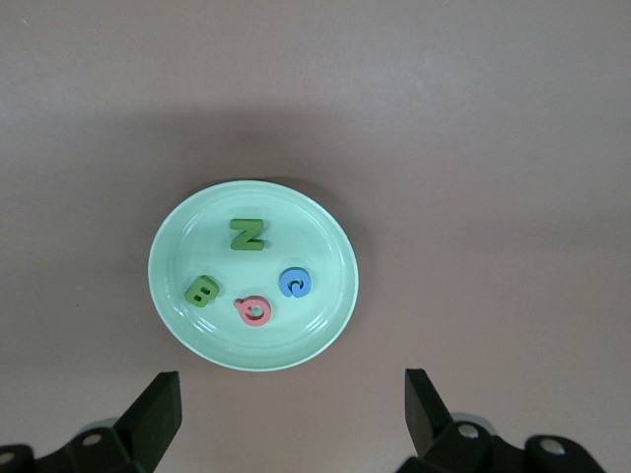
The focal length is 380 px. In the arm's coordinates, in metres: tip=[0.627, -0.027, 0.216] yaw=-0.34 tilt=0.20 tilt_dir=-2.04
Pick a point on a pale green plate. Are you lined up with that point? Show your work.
Pale green plate: at (303, 236)
Spot straight below the gripper: (309, 231)
Offset right in the image ≈ -0.007 m
Offset up in the image ≈ -0.006 m
Image right, in the arm's axes = (cos(yaw), sin(yaw)) = (cos(-0.34), sin(-0.34)) = (0.943, -0.333)
Image up, in the arm's axes = (-sin(yaw), cos(yaw)) = (0.333, 0.943)
Move = offset right · image right + offset up · image up = -0.007 · (0.943, -0.333) + (-0.006) · (0.333, 0.943) = (-0.009, -0.003) m
Goal = tip + move = (0.627, -0.027) + (-0.009, -0.003) = (0.618, -0.030) m
Length of the move = √((-0.009)² + (-0.003)²) = 0.009 m
Lined up (within 0.02 m)? 0.009 < 0.02, so yes
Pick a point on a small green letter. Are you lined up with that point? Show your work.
Small green letter: at (244, 241)
Spot straight below the gripper: (309, 231)
Offset right in the image ≈ -0.063 m
Offset up in the image ≈ -0.008 m
Image right, in the arm's axes = (cos(yaw), sin(yaw)) = (cos(-0.34), sin(-0.34)) = (0.943, -0.333)
Image up, in the arm's axes = (-sin(yaw), cos(yaw)) = (0.333, 0.943)
Move = offset right · image right + offset up · image up = -0.063 · (0.943, -0.333) + (-0.008) · (0.333, 0.943) = (-0.062, 0.013) m
Goal = tip + move = (0.627, -0.027) + (-0.062, 0.013) = (0.565, -0.014) m
Length of the move = √((-0.062)² + 0.013²) = 0.063 m
Lined up (within 0.02 m)? 0.063 ≥ 0.02, so no
